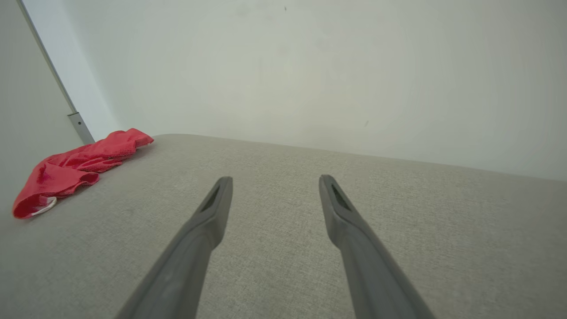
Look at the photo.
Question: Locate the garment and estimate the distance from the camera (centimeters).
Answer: (75, 166), 38 centimetres

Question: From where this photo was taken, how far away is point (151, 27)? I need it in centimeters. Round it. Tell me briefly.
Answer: Maybe 66 centimetres.

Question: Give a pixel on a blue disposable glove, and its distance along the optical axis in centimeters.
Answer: I can't answer that: there isn't a blue disposable glove in the photo.

